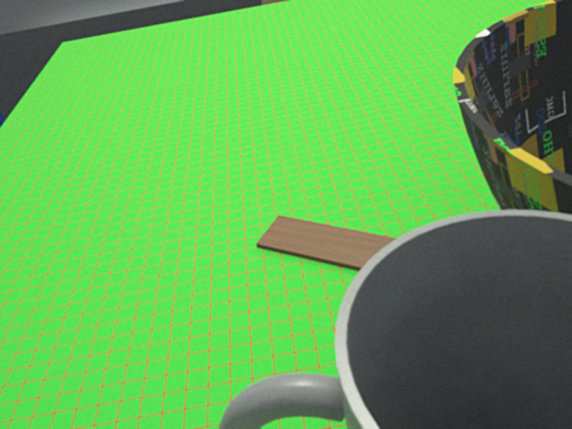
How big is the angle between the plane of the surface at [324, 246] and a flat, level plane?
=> about 0°
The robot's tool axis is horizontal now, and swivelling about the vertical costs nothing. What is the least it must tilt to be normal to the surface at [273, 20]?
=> about 90°
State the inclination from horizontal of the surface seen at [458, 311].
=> about 90°
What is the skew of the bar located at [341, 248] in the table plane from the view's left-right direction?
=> about 28°
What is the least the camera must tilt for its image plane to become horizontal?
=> about 54°
